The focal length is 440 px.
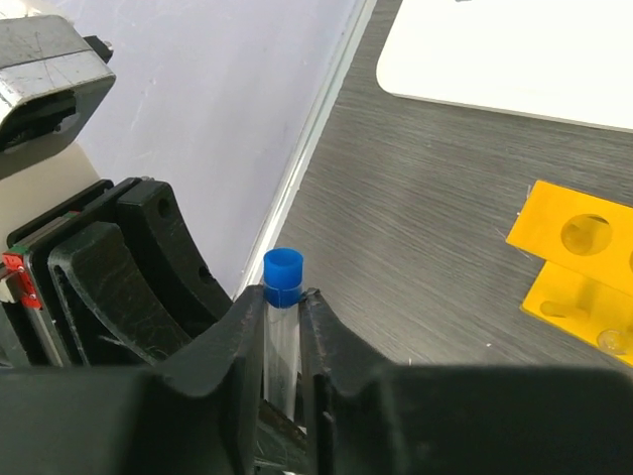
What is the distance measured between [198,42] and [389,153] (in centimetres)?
23.5

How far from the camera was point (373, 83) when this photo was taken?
0.465 metres

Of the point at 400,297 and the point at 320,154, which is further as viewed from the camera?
the point at 320,154

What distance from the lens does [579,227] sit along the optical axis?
0.766ft

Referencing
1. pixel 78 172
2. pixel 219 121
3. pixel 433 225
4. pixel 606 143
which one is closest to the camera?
pixel 78 172

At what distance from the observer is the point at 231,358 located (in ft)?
0.272

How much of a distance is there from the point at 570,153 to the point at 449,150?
9.5 cm

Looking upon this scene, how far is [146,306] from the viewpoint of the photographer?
0.473 feet

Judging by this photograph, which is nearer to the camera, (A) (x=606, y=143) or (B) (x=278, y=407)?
(B) (x=278, y=407)

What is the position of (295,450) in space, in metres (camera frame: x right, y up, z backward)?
(-0.008, -0.079, -0.160)

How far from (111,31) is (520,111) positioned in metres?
0.374

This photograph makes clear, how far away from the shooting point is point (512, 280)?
1.095ft

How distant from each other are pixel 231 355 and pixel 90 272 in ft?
0.220

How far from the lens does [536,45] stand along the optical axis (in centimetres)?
35.1

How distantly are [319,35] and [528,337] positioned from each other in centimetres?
41.1

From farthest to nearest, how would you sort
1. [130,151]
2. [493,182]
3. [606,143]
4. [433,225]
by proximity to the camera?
1. [130,151]
2. [433,225]
3. [493,182]
4. [606,143]

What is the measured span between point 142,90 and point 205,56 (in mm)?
78

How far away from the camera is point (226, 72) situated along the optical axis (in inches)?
19.26

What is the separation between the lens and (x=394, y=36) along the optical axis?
17.44 inches

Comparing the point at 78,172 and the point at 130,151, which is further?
the point at 130,151

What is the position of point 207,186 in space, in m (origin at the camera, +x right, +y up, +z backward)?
(-0.135, 0.063, -0.532)

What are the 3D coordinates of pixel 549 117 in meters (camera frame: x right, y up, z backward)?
(0.172, 0.089, -0.332)

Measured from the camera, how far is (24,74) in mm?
105
